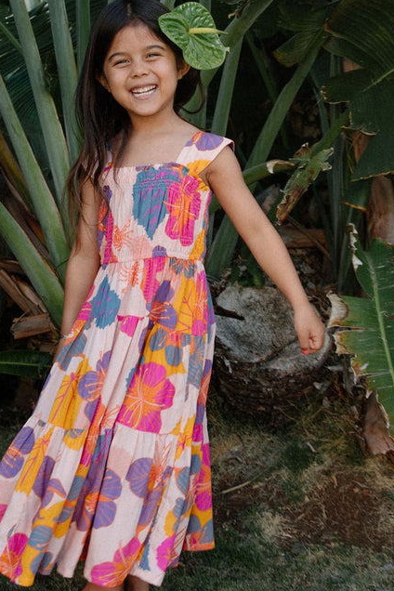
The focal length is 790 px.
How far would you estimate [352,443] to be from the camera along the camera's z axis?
289cm

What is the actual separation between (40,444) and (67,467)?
86mm

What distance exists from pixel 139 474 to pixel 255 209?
0.70 metres

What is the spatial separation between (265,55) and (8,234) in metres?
1.47

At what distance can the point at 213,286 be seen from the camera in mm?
2918

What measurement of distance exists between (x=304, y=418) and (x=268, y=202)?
2.76 ft

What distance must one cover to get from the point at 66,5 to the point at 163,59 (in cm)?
148

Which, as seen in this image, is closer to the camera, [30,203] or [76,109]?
[76,109]

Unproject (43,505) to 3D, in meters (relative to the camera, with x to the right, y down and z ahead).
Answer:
(-0.35, 0.47, 1.84)

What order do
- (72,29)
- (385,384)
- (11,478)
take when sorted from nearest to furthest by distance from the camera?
(11,478)
(385,384)
(72,29)

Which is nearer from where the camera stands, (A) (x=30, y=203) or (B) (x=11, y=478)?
(B) (x=11, y=478)

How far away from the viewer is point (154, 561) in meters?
1.86

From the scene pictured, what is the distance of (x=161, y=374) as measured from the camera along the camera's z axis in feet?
6.10

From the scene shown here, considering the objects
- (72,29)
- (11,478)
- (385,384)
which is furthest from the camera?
(72,29)

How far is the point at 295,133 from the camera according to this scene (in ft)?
11.8

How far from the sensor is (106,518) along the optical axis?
1.83 meters

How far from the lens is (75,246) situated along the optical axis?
2097mm

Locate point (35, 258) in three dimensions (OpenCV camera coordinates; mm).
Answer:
(-551, -125, 2684)

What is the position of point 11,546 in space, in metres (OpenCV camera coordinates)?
(-0.42, 0.56, 1.83)

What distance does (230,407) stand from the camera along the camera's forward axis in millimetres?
3029

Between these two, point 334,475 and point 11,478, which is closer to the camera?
point 11,478

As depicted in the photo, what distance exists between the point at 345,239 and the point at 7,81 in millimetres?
1562

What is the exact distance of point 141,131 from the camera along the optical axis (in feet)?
6.57
